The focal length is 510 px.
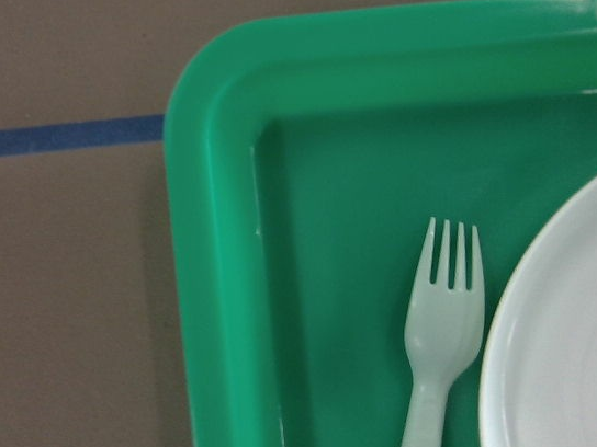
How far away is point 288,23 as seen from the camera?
6.05 inches

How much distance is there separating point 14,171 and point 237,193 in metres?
0.09

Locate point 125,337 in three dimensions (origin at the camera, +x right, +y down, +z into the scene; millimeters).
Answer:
(-64, 43, 192)

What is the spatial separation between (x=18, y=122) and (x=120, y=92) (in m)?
0.04

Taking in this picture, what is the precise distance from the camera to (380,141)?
0.604 feet

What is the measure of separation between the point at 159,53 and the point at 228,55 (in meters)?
0.05

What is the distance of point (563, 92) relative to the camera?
0.18 m

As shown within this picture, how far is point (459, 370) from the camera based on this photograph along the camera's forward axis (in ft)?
0.58

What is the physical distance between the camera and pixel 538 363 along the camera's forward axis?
0.576ft

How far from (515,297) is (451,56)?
0.266ft

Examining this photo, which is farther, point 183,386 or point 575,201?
point 183,386

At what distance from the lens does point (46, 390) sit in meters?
0.19

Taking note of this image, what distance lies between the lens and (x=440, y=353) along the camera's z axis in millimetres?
175

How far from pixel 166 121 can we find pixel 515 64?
113mm

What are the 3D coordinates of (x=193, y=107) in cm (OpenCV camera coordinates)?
(-3.2, -3.6, 15.7)

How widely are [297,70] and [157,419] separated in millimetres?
136

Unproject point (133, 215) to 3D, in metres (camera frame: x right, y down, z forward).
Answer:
(-0.061, -0.003, 0.192)

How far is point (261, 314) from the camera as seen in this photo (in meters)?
0.18

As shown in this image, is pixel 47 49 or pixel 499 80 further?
pixel 47 49

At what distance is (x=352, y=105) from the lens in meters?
0.18

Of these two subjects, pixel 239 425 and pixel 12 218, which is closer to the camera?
pixel 239 425
